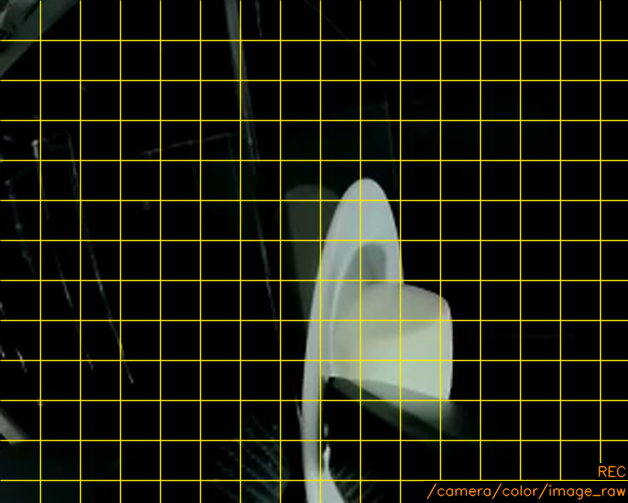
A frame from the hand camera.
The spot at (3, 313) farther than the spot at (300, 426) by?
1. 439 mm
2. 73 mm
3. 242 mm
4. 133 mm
3
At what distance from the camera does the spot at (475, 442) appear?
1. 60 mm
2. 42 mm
1
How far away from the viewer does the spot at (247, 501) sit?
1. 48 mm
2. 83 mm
2
